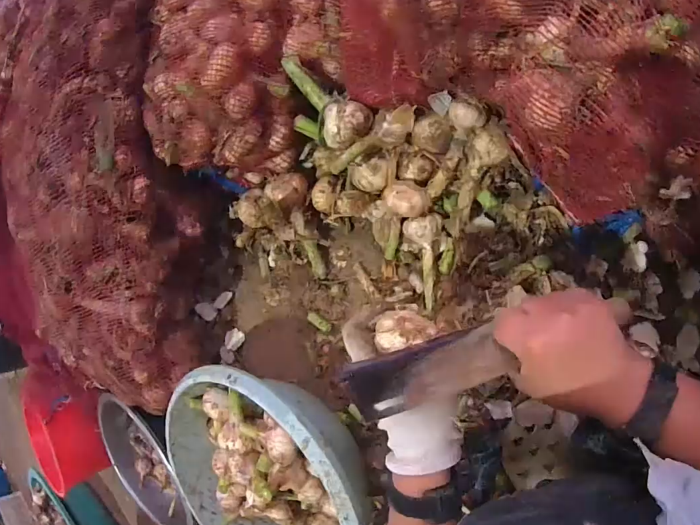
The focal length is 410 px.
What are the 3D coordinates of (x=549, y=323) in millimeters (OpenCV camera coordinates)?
(132, 40, 249)

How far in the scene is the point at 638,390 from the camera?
0.750 feet

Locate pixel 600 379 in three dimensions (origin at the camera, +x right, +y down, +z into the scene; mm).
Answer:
(170, 80, 236)

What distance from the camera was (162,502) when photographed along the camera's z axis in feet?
2.611

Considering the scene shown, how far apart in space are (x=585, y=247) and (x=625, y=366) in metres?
0.238

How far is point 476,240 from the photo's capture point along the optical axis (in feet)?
1.608

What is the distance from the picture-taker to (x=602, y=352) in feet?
0.780

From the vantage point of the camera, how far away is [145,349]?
0.572 metres

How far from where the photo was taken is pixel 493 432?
0.430m

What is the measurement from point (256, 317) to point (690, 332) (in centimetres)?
64.6

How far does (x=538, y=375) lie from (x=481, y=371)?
4.3 centimetres

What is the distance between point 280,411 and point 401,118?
0.367m

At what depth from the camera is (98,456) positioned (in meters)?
1.052

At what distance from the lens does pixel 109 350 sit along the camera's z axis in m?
0.567

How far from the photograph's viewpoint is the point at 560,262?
44.8 cm

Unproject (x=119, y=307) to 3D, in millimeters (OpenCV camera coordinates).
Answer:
(-341, 57, 533)
